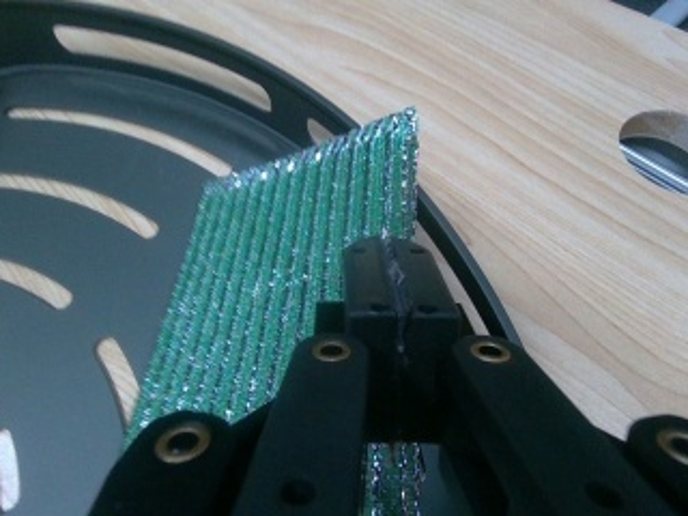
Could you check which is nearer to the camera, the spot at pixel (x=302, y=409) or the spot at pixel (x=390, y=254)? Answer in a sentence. In this photo, of the spot at pixel (x=302, y=409) and the spot at pixel (x=390, y=254), the one closer to the camera is the spot at pixel (x=302, y=409).
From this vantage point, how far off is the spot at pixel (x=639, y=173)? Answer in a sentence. Relative to the camera, the spot at pixel (x=639, y=173) sits at a depth of 22.3 centimetres.
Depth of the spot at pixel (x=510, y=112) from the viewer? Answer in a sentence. From the lens, the spot at pixel (x=510, y=112) is about 22.1 centimetres away.
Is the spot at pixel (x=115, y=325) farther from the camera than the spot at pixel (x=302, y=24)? no
